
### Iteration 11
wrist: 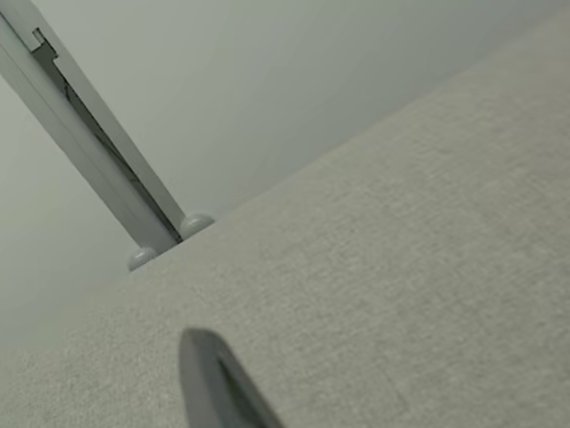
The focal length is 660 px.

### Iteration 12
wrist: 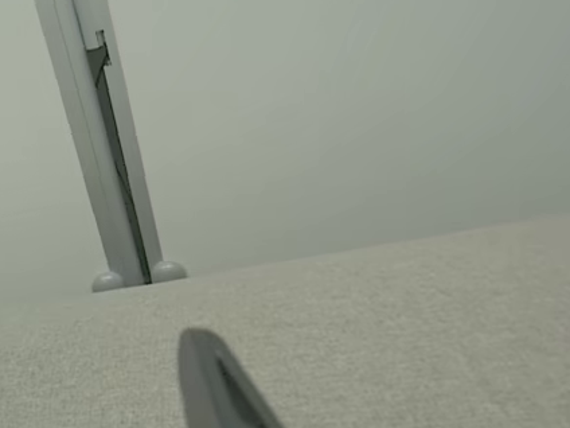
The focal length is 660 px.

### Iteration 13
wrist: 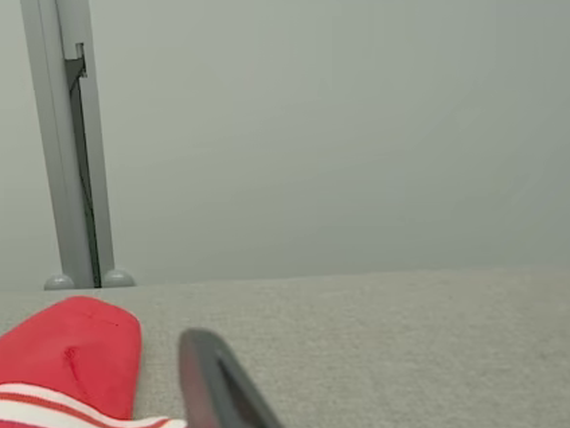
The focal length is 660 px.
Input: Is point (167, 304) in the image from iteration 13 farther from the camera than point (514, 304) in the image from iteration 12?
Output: yes
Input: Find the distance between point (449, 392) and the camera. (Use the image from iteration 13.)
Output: approx. 348 mm
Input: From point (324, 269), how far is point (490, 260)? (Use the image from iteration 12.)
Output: approx. 89 mm
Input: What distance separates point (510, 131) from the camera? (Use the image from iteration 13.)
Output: approx. 754 mm
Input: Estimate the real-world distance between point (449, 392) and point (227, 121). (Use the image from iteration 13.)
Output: approx. 427 mm
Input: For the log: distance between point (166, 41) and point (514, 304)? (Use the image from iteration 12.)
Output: approx. 416 mm
